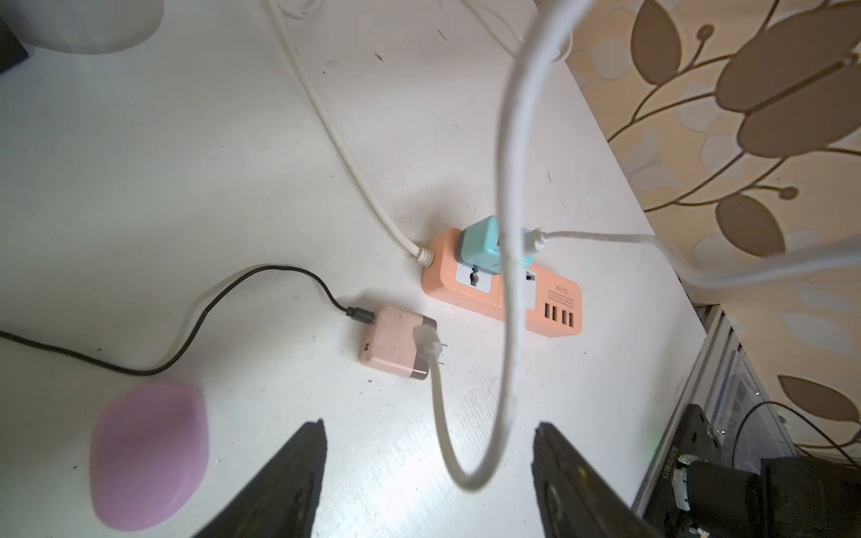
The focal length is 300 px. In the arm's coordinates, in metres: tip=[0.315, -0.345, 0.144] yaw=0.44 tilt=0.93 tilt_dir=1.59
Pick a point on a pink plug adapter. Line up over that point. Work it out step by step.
Pink plug adapter: pixel (387, 353)
Going straight down, the gripper lands at: (336, 411)
Gap right in the picture ~ 0.023 m
Gap up in the picture ~ 0.033 m
Picture right, in the arm's axes = (cos(yaw), sin(yaw)) = (cos(0.44), sin(0.44)) = (0.905, 0.426)
Picture up, in the arm's axes = (-sin(yaw), cos(yaw)) = (-0.426, 0.905)
Move = gap right * picture right + gap up * picture up = 0.023 * (0.905, 0.426) + 0.033 * (-0.426, 0.905) = (0.007, 0.040) m
New position = tip + move = (0.315, -0.345) + (0.007, 0.040) = (0.322, -0.305) m
Length of the move = sqrt(0.007**2 + 0.040**2) = 0.041 m
Lined up already (within 0.02 m)? 0.041 >= 0.02, so no
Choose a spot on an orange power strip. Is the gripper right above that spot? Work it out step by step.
Orange power strip: pixel (471, 290)
Going straight down, the gripper lands at: (336, 411)
Gap right in the picture ~ 0.086 m
Gap up in the picture ~ 0.080 m
Picture right, in the arm's axes = (cos(yaw), sin(yaw)) = (cos(0.44), sin(0.44)) = (0.905, 0.426)
Picture up, in the arm's axes = (-sin(yaw), cos(yaw)) = (-0.426, 0.905)
Move = gap right * picture right + gap up * picture up = 0.086 * (0.905, 0.426) + 0.080 * (-0.426, 0.905) = (0.044, 0.109) m
New position = tip + move = (0.315, -0.345) + (0.044, 0.109) = (0.359, -0.236) m
Length of the move = sqrt(0.044**2 + 0.109**2) = 0.118 m
Lined up (within 0.02 m)? 0.118 >= 0.02, so no
